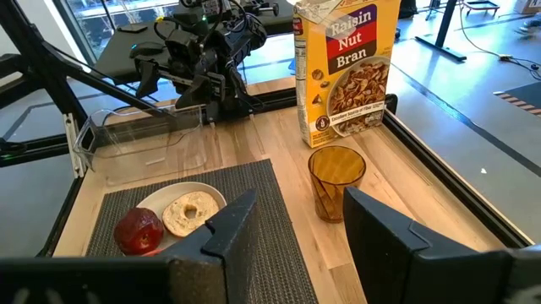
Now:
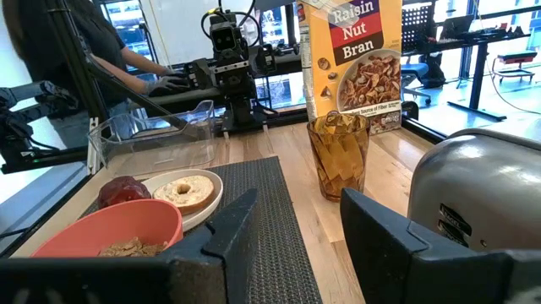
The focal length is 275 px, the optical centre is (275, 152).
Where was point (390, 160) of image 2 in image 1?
[373, 170]
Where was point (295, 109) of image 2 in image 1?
[279, 89]
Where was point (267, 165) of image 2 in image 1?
[261, 171]
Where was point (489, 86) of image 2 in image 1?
[456, 19]
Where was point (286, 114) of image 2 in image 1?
[271, 97]
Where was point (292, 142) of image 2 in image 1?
[280, 137]
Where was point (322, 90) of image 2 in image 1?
[314, 98]
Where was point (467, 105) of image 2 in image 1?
[433, 42]
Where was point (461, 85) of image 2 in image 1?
[430, 17]
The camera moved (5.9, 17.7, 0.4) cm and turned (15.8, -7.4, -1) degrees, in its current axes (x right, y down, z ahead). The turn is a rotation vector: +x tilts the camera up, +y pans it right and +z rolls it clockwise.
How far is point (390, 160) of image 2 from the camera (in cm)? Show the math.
Same point in image 1: (373, 170)
Lens distortion: small
Corrected for the turn = (373, 170) rotated by (-15.8, 7.4, 1) degrees = (422, 256)
Parallax in y = 256 - 160 = 96 px
Pixels from centre = 256 - 152 = 104 px
Depth = (focal length * move down - pixels from centre * move ahead) / parallax = (275 * 17.7 - 104 * 0.4) / 96 = (4867.5 - 41.6) / 96 = 4825.9 / 96 = 50.3 cm
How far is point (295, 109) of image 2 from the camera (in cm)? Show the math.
Same point in image 1: (279, 89)
Lens distortion: small
Corrected for the turn = (279, 89) rotated by (-15.8, 7.4, 1) degrees = (315, 166)
Parallax in y = 166 - 109 = 57 px
Pixels from centre = 166 - 152 = 14 px
Depth = (focal length * move down - pixels from centre * move ahead) / parallax = (275 * 17.7 - 14 * 0.4) / 57 = (4867.5 - 5.6) / 57 = 4861.9 / 57 = 85.3 cm
